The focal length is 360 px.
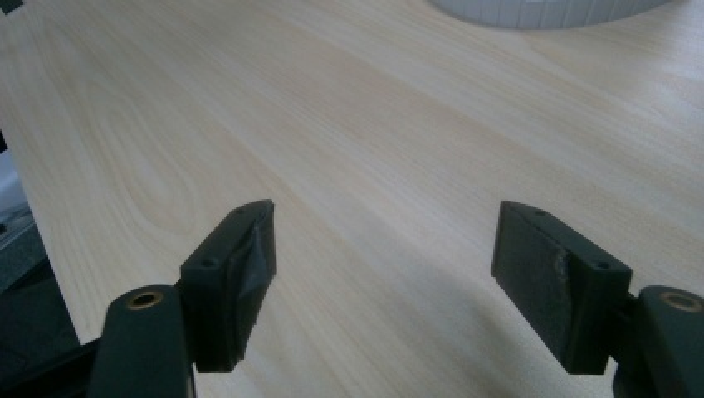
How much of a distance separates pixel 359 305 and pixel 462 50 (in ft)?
0.466

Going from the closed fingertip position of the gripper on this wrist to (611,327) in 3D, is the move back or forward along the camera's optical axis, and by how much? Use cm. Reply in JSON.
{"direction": "back", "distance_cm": 4.4}

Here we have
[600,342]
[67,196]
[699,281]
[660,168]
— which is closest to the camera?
[600,342]

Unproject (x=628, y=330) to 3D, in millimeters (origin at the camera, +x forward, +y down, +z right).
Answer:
(64, 24, 50)

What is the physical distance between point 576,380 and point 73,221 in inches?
9.19

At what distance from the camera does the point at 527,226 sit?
8.4cm

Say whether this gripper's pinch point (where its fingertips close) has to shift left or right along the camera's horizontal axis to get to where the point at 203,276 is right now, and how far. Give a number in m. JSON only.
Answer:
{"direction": "left", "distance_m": 0.036}

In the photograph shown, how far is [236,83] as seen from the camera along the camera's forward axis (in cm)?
21.7

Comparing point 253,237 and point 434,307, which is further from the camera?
point 434,307

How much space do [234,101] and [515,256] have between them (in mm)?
176

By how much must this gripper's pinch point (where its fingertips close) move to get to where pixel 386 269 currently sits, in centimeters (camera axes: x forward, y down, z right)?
(2.9, 2.1, 0.5)

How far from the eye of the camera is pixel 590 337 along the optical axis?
0.228 ft

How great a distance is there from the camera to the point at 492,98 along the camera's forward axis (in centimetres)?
17.1

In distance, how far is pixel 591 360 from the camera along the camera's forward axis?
71 millimetres

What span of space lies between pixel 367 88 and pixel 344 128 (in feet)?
0.092

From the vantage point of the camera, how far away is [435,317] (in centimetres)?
12.9

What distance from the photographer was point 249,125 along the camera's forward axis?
19.7 centimetres

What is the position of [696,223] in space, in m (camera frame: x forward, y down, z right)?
(0.126, 0.009, 0.121)

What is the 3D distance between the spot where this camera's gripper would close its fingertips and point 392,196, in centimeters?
4.6

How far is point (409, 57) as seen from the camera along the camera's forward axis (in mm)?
197

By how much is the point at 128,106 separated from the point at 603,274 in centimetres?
26.0

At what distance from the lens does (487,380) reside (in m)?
0.116

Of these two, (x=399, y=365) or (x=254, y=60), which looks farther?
(x=254, y=60)

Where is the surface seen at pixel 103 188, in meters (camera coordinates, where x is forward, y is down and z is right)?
(0.198, -0.006, -0.137)

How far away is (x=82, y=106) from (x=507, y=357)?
11.27 inches

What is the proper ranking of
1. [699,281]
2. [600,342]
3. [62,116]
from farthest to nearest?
[62,116]
[699,281]
[600,342]
